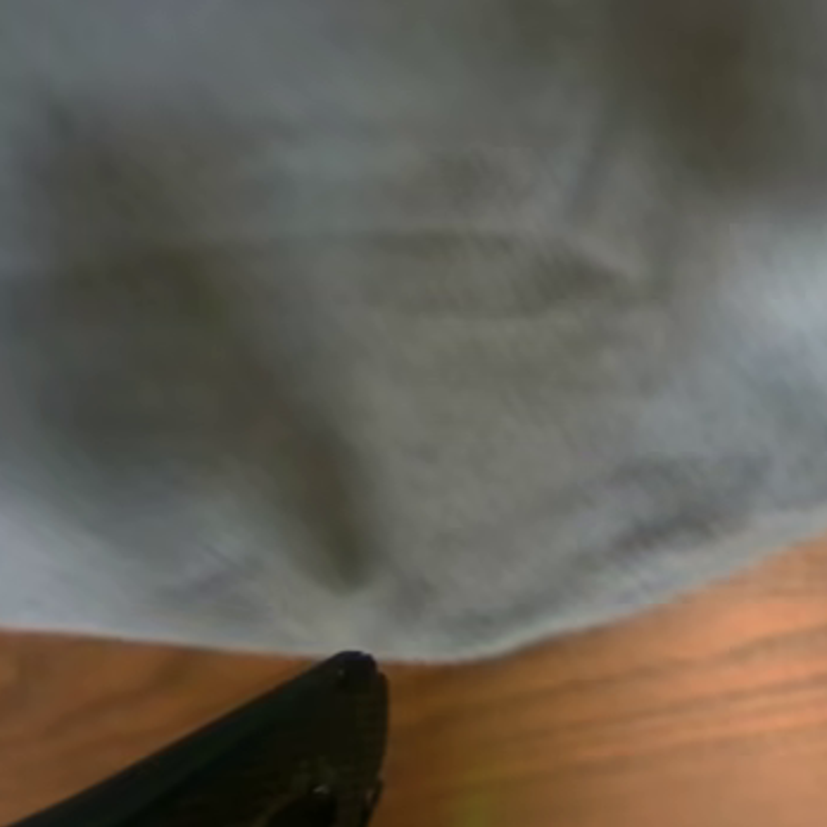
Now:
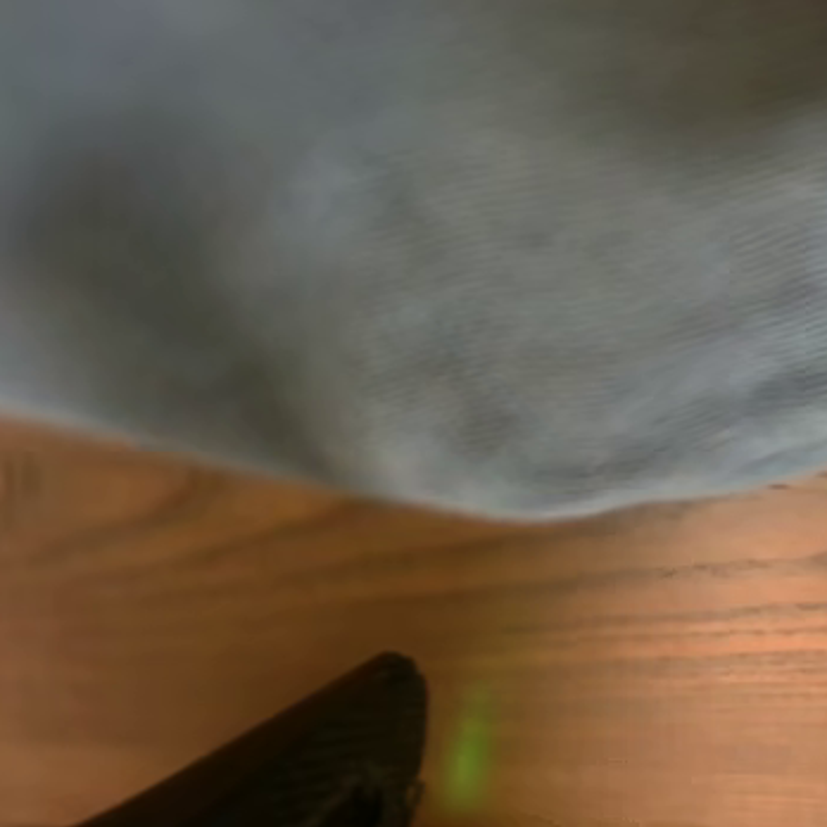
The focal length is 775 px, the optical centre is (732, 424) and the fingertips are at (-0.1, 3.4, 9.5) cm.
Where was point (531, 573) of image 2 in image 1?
[486, 697]
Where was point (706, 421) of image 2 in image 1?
[580, 570]
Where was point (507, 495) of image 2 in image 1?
[434, 644]
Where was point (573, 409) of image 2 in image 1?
[477, 575]
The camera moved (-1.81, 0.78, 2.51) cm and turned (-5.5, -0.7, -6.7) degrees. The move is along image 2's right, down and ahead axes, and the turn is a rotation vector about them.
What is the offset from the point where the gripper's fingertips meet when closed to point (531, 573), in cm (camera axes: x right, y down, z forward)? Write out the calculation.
Match in image 1: (486, 697)
Lens distortion: small
Corrected for the turn = (486, 697) rotated by (5.5, 0.7, 6.7) degrees = (478, 586)
Disparity in x = 478 - 531 = -53 px
Pixels from centre = 478 - 732 = -254 px
Depth = (focal length × move right - pixels from centre × move ahead) / disparity = (775 × (-1.81) - (-254) × 2.51) / (-53) = (-1402.75 - (-637.54)) / (-53) = -765.21 / (-53) = 14.4 cm
Right of the camera = (x - centre x) × depth / focal length = (531 - 732) × 14.4 / 775 = -3.7 cm
Down from the camera = (y - centre y) × depth / focal length = (573 - 424) × 14.4 / 775 = 2.8 cm
Offset = (right, down, depth) - fingertips = (-3.7, 2.8, 14.4) - (-0.1, 3.4, 9.5) = (-3.6, -0.6, 4.9) cm
Would the fingertips close on that exact spot? no
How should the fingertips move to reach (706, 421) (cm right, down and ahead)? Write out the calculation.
Match in image 1: (580, 570)
Lens distortion: small
Corrected for the turn = (580, 570) rotated by (5.5, 0.7, 6.7) degrees = (580, 476)
Disparity in x = 580 - 706 = -126 px
Pixels from centre = 580 - 732 = -152 px
Depth = (focal length × move right - pixels from centre × move ahead) / disparity = (775 × (-1.81) - (-152) × 2.51) / (-126) = (-1402.75 - (-381.52)) / (-126) = -1021.23 / (-126) = 8.1 cm
Right of the camera = (x - centre x) × depth / focal length = (706 - 732) × 8.1 / 775 = -0.3 cm
Down from the camera = (y - centre y) × depth / focal length = (421 - 424) × 8.1 / 775 = 0.0 cm
Offset = (right, down, depth) - fingertips = (-0.3, 0.0, 8.1) - (-0.1, 3.4, 9.5) = (-0.2, -3.4, -1.4) cm
Would the fingertips close on that exact spot? no
